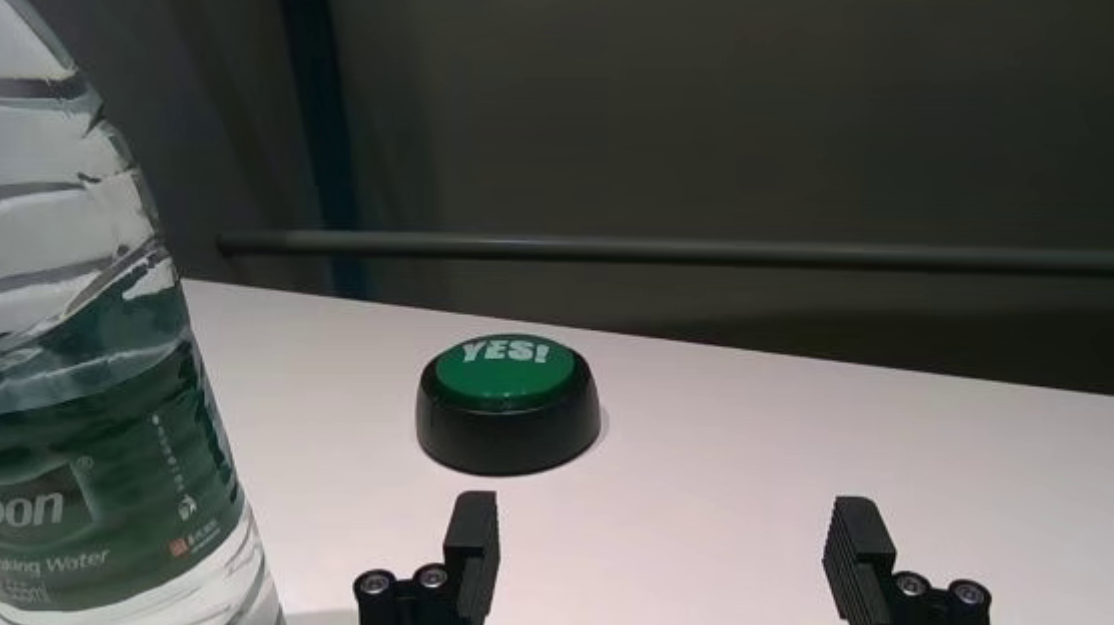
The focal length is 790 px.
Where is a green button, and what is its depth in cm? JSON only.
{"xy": [483, 369], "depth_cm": 35.6}
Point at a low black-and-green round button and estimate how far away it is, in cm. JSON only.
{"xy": [507, 401], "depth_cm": 34.1}
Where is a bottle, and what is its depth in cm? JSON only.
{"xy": [115, 551], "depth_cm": 17.9}
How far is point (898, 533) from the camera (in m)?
0.313
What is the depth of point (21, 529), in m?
0.168
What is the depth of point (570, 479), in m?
0.347
